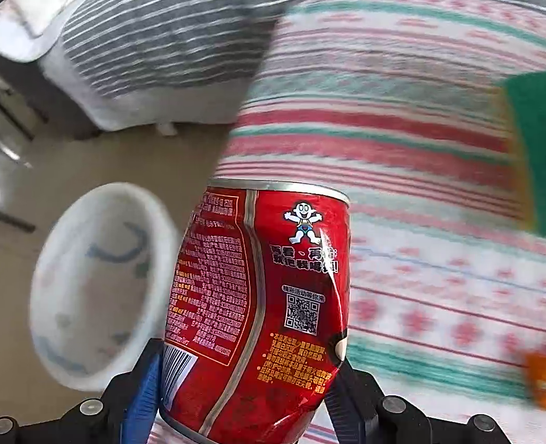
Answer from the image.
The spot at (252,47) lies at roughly 17 in from the camera.
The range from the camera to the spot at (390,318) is 6 in.
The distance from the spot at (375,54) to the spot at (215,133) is 20 in.
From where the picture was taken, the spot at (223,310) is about 4 in away.
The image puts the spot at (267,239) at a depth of 3 in.
